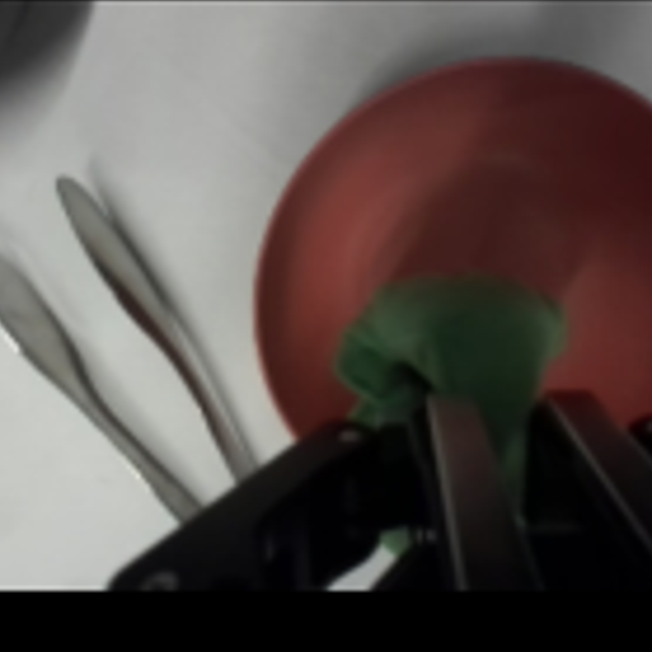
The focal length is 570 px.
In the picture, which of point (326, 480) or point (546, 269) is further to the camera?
point (546, 269)

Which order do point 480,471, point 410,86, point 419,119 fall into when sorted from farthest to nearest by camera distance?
point 419,119, point 410,86, point 480,471

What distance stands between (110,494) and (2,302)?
0.11m

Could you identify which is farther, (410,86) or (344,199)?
(344,199)

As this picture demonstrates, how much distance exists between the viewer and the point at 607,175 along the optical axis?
219 mm

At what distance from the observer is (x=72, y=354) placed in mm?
273

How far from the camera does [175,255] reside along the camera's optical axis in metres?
0.26

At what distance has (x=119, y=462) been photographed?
0.941ft

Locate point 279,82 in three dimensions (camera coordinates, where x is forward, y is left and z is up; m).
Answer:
(0.239, 0.020, 0.104)

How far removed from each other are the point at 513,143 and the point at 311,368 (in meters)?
0.12

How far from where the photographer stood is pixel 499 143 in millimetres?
226

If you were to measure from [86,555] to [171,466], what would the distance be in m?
0.07

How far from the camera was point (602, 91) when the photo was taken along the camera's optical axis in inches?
7.21

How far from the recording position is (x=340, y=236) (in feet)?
0.78

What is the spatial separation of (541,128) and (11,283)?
0.783ft

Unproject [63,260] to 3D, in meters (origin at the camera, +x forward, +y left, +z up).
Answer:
(0.262, 0.118, 0.030)

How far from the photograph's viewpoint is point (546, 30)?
9.02 inches

